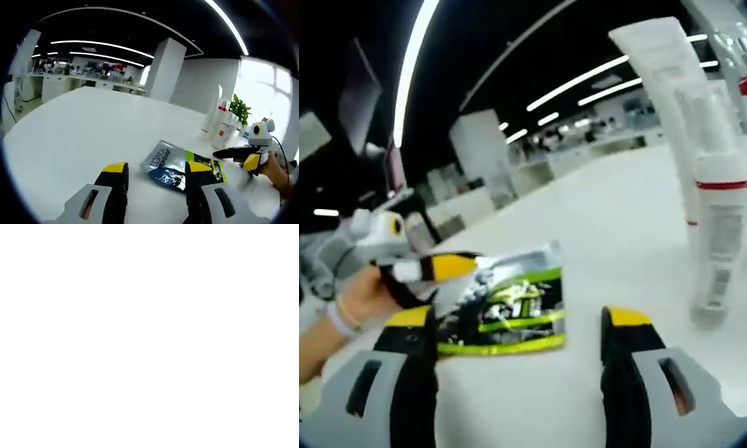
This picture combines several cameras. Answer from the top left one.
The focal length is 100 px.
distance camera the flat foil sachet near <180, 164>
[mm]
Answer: 154 millimetres
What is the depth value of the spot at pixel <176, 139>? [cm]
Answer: 25.6 centimetres
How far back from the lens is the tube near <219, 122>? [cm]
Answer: 31.8 centimetres
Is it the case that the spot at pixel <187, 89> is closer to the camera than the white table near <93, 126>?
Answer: no
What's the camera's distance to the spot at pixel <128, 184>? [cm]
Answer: 9.3 centimetres
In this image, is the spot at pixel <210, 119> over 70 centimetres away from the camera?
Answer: no
